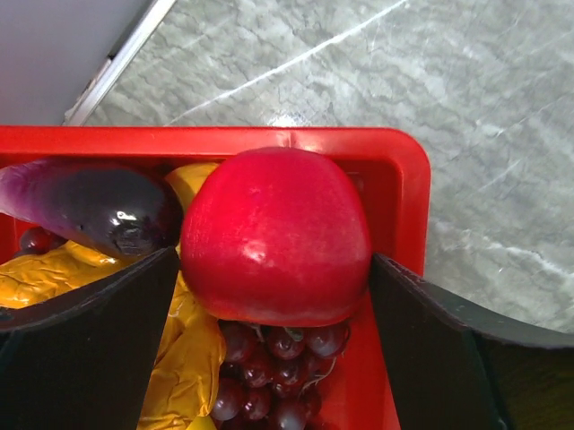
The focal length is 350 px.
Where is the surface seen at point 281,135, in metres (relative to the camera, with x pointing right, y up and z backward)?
(-0.002, 0.035, -0.152)

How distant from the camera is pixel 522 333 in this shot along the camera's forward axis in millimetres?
66

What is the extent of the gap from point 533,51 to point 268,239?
0.673 ft

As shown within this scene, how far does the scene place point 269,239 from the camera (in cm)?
11.6

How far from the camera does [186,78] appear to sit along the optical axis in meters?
0.232

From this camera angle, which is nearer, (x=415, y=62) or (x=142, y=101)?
(x=415, y=62)

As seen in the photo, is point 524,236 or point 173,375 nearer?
point 173,375

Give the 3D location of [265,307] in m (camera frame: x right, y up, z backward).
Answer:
(-0.007, -0.031, -0.120)

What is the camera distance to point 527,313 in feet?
0.734

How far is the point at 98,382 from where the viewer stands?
0.291ft

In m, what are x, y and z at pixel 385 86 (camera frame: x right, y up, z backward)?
(0.062, 0.081, -0.217)

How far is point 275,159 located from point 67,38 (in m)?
0.200

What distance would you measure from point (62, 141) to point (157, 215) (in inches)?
2.47

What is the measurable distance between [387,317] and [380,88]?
15.2 centimetres

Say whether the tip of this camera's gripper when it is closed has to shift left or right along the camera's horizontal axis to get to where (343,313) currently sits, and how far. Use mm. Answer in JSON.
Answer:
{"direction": "right", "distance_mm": 27}

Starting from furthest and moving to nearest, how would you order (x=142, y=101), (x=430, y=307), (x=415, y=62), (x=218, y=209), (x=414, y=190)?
(x=142, y=101)
(x=415, y=62)
(x=414, y=190)
(x=218, y=209)
(x=430, y=307)

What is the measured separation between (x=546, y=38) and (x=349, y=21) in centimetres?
11.5

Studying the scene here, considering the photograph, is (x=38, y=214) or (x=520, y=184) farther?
(x=520, y=184)

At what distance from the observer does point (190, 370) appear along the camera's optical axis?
5.55 inches

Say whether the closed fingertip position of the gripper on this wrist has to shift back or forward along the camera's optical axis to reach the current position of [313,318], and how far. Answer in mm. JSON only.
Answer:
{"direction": "back", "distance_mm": 27}

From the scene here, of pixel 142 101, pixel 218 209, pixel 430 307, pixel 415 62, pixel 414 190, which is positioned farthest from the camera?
pixel 142 101

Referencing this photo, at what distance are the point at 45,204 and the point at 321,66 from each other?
17.2cm

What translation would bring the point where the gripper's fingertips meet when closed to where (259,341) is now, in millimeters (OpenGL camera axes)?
(-8, -49, -38)

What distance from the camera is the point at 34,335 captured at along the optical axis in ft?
0.217

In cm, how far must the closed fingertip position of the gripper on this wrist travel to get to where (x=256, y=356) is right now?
6.8

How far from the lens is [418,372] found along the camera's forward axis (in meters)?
0.093

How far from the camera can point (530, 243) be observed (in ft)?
0.716
